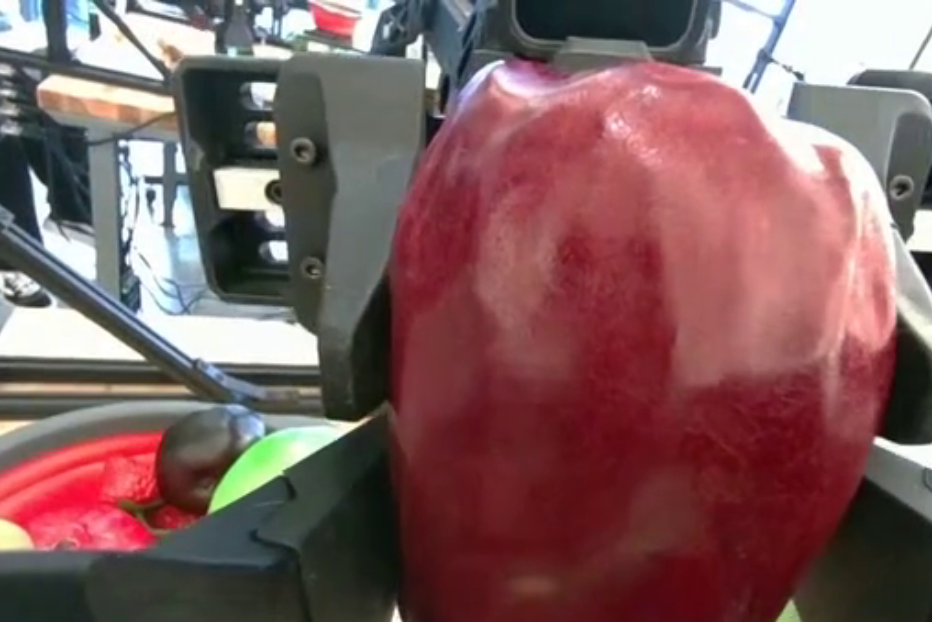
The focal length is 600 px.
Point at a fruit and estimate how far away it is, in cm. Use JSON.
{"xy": [643, 263], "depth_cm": 6.0}
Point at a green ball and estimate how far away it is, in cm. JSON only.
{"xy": [288, 446], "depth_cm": 26.0}
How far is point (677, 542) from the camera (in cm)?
6.6
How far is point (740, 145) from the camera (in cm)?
6.0
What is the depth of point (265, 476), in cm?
24.6
